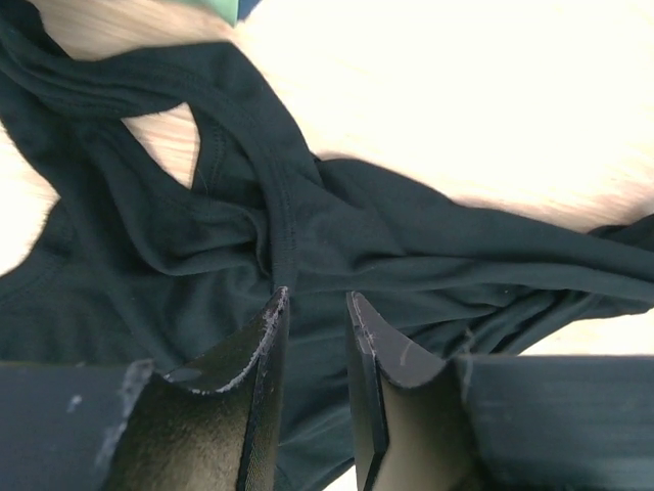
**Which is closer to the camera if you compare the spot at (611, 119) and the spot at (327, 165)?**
The spot at (327, 165), it seems.

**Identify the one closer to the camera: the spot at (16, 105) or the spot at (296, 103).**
The spot at (16, 105), by the look of it.

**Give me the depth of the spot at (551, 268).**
32.2 centimeters.

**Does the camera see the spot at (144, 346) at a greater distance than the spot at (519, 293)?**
no

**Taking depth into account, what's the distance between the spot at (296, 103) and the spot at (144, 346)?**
Close to 16.3 centimeters.

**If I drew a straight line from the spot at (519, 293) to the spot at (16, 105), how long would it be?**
I'd say 34.5 centimeters.

